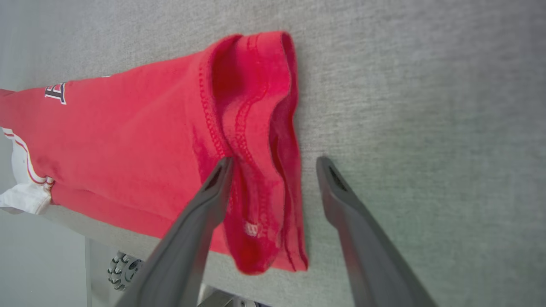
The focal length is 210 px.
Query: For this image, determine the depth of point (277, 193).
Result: approx. 10.6 centimetres
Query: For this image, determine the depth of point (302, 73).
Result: approx. 10.7 centimetres
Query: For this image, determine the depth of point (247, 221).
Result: approx. 11.6 centimetres
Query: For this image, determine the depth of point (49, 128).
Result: approx. 21.3 centimetres
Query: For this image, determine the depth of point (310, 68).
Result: approx. 10.5 centimetres
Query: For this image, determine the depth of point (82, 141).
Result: approx. 18.3 centimetres
